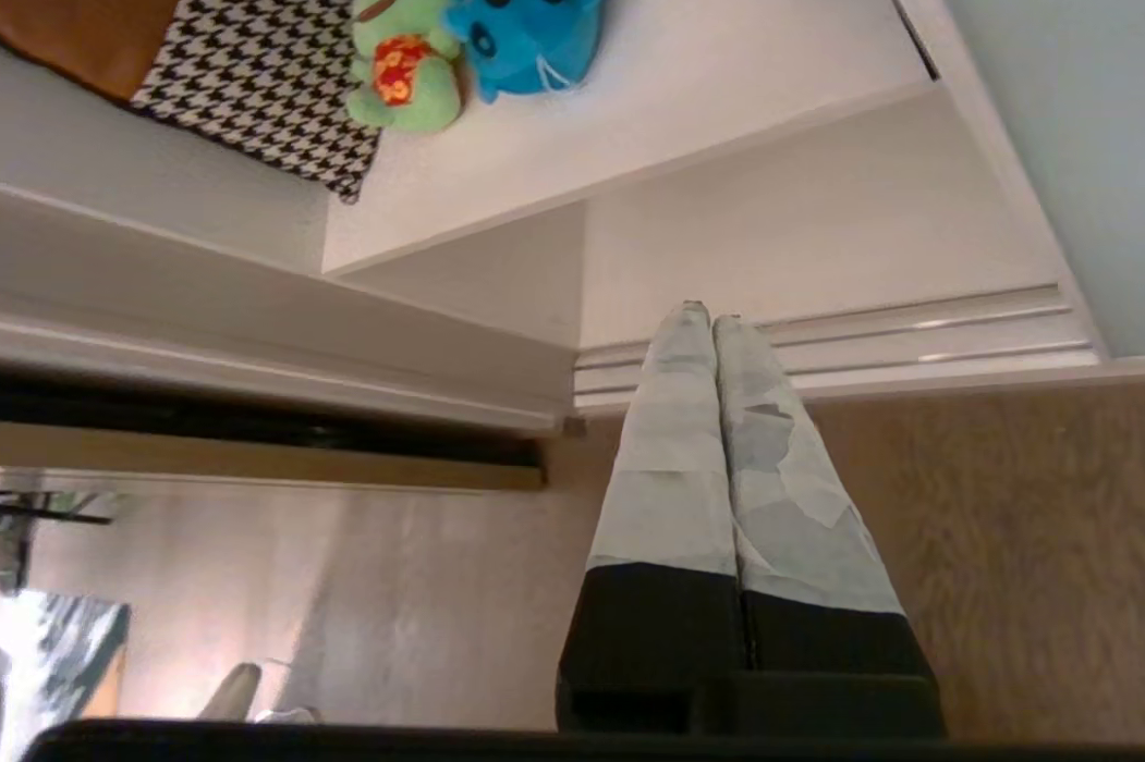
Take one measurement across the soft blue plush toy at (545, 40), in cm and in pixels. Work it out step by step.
True size ≈ 10.8 cm
Edges: (462, 40), (596, 40)
Size in pixels = 596 - 462 = 134 px
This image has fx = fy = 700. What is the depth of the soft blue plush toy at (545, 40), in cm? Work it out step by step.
Depth = focal length · true size / size in pixels = 700 · 10.8 / 134 = 56.4 cm
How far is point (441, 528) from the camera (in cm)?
144.4
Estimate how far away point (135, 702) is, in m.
2.18
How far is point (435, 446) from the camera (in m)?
1.20
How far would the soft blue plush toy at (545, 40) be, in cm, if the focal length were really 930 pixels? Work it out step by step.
Depth = focal length · true size / size in pixels = 930 · 10.8 / 134 = 75.0 cm
